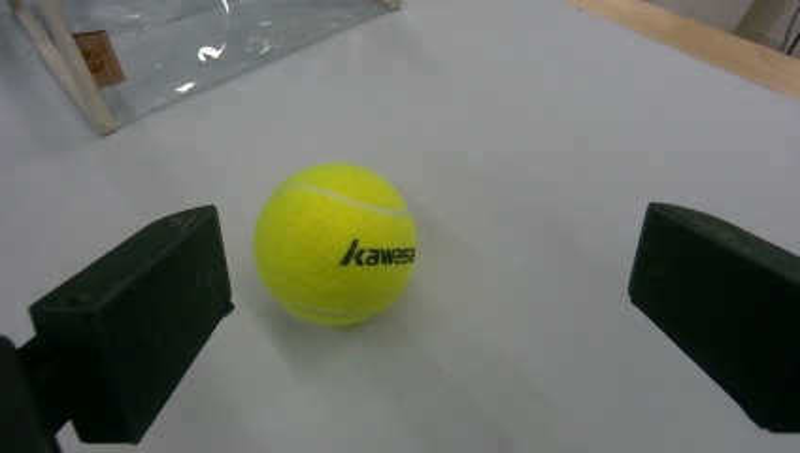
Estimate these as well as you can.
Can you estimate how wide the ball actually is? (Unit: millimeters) 61 millimeters
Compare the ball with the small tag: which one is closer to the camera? the ball
